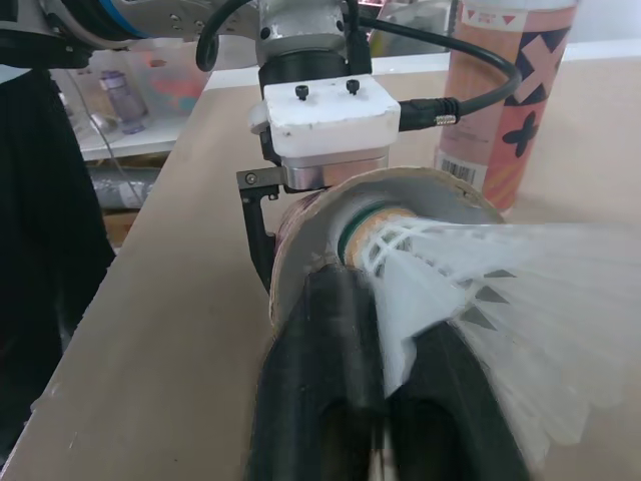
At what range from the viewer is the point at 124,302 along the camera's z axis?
0.825 feet

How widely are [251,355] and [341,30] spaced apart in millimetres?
175

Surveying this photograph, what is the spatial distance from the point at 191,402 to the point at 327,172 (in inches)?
5.15

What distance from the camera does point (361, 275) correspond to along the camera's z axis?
0.266ft

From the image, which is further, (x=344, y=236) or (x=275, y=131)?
(x=275, y=131)

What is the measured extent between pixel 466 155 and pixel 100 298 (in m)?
0.26

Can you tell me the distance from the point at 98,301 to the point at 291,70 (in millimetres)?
188

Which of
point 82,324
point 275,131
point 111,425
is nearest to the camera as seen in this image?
point 275,131

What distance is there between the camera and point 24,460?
6.97 inches

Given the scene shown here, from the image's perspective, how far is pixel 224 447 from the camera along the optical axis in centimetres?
17.4

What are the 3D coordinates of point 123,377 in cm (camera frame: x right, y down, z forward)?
(-10.5, 7.2, 20.7)

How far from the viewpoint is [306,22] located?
0.20 m

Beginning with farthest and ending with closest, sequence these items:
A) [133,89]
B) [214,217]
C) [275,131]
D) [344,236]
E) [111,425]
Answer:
[133,89] > [214,217] > [111,425] > [275,131] > [344,236]

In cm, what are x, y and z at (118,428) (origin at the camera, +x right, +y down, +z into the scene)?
(-9.6, 8.8, 18.5)

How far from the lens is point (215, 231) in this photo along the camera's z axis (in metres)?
0.30

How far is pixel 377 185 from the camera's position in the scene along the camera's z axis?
4.68 inches

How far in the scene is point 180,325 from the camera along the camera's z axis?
0.764ft

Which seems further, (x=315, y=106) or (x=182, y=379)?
(x=182, y=379)

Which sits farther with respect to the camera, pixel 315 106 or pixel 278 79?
pixel 278 79

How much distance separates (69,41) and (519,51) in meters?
0.29

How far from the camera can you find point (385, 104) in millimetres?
143

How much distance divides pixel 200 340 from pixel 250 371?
3.9 centimetres

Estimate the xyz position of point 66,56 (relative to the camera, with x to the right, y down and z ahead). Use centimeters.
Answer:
(-18.0, -13.0, 27.7)
